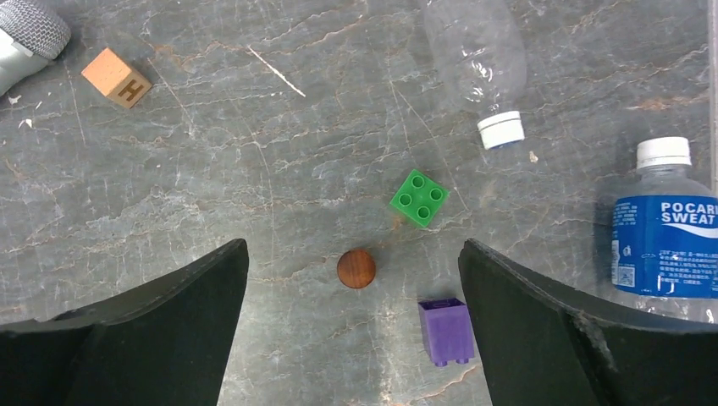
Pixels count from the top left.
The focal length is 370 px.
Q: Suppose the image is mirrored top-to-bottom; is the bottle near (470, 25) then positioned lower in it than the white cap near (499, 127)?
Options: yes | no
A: yes
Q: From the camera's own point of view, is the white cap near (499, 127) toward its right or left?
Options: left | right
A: right
